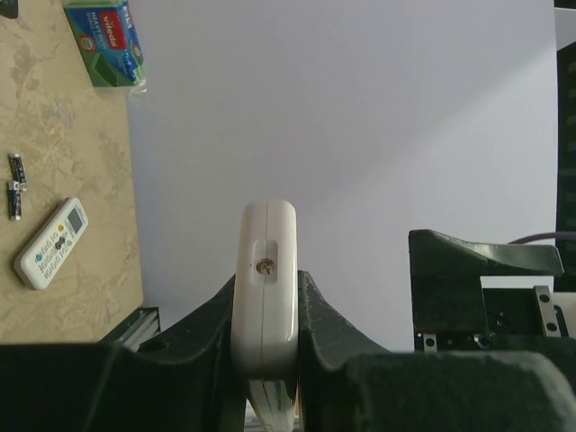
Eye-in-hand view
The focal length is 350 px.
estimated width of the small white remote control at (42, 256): 4.8 centimeters.
